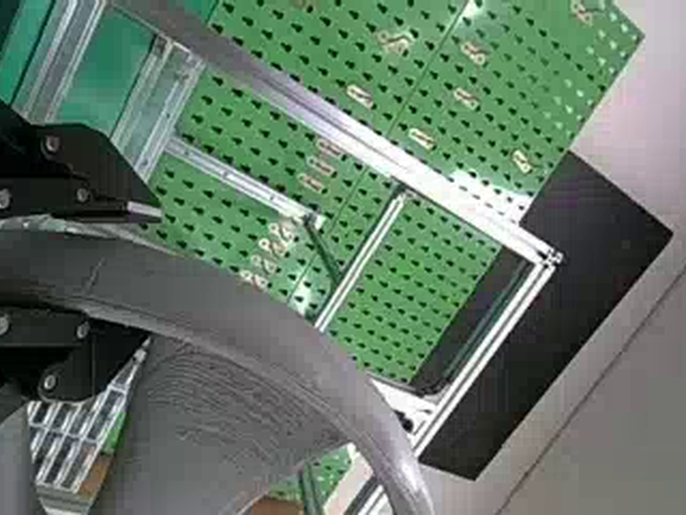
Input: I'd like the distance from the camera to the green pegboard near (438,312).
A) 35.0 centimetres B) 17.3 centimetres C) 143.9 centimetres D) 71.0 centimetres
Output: C)
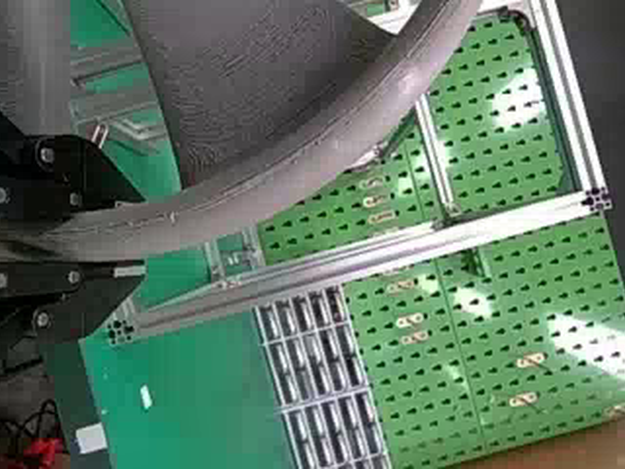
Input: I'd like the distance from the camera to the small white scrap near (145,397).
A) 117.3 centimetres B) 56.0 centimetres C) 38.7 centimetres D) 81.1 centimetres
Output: C)
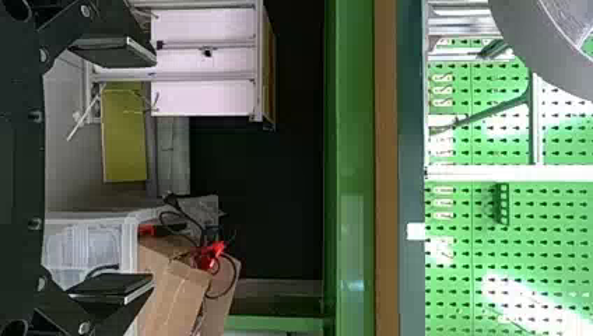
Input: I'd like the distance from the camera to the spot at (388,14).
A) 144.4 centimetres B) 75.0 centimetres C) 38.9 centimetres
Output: C)
